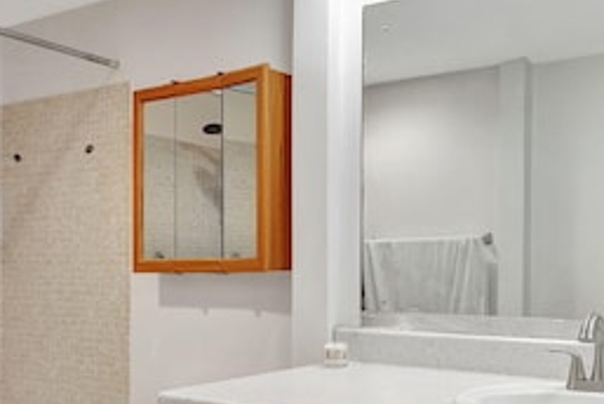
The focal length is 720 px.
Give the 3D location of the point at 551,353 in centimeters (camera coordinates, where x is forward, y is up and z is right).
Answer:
(163, -36, 59)

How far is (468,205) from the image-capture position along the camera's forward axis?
6.10 ft

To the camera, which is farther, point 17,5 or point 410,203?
point 17,5

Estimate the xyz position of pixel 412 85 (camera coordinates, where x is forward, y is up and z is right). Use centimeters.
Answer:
(198, 31, 31)

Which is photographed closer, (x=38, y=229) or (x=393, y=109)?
(x=393, y=109)

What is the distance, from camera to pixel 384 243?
202 cm

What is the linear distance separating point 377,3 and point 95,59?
1161 millimetres

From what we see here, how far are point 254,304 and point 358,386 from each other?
0.80 metres

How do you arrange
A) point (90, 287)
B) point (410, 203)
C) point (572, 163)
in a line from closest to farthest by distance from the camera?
1. point (572, 163)
2. point (410, 203)
3. point (90, 287)

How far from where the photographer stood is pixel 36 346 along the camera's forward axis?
121 inches

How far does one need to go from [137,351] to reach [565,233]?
5.40 feet

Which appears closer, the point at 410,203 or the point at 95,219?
the point at 410,203

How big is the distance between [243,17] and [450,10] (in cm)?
80

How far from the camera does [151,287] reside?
268 cm

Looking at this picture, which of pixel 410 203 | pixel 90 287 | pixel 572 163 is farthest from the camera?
pixel 90 287

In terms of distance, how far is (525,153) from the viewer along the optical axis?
175 cm

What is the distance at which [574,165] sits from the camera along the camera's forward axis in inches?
65.1

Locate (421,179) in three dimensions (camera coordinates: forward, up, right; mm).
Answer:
(1953, 60, 331)

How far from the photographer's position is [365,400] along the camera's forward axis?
1.45m

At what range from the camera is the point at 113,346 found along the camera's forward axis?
278cm

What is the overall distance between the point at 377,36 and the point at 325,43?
152 mm

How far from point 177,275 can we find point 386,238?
2.94 ft

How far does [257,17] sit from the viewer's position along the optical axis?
95.4 inches
